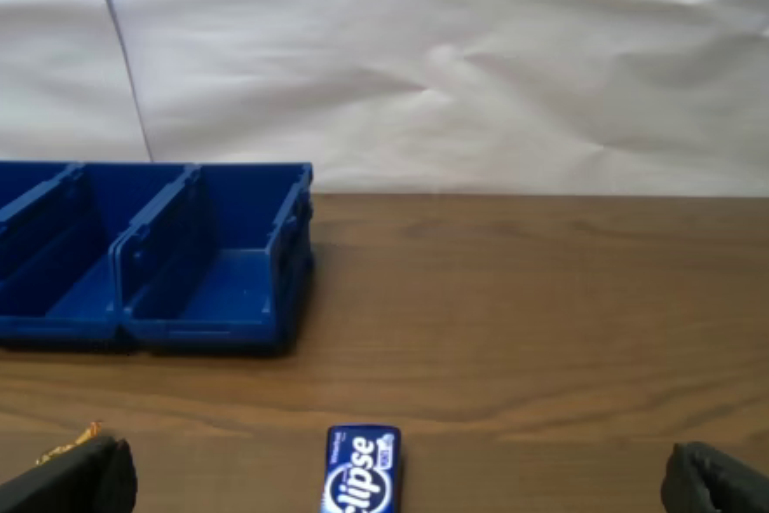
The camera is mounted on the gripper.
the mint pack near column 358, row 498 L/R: Left
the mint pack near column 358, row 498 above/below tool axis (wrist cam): 5.5 inches down
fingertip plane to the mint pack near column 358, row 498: 4.1 inches
